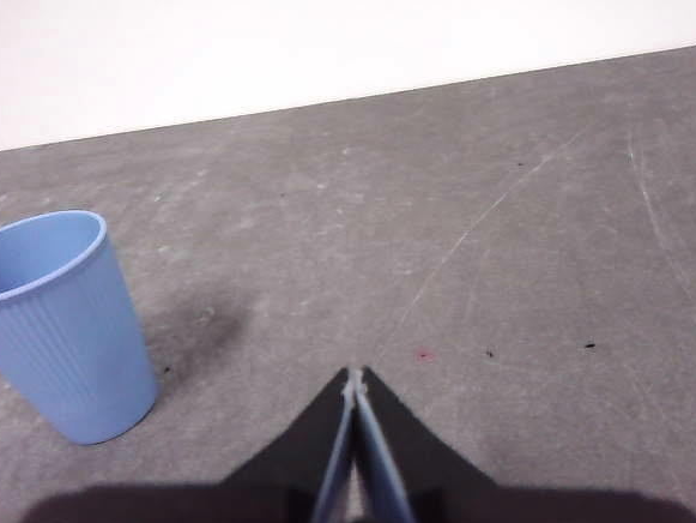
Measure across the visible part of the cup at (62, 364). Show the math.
Real span ≈ 12.1 cm
Edge pixels: (15, 222), (89, 444)
Span in the image = √((89 - 15)² + (444 - 222)²) = 234 px
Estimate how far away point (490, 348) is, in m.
0.30
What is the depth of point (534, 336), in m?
0.30
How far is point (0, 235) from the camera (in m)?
0.27
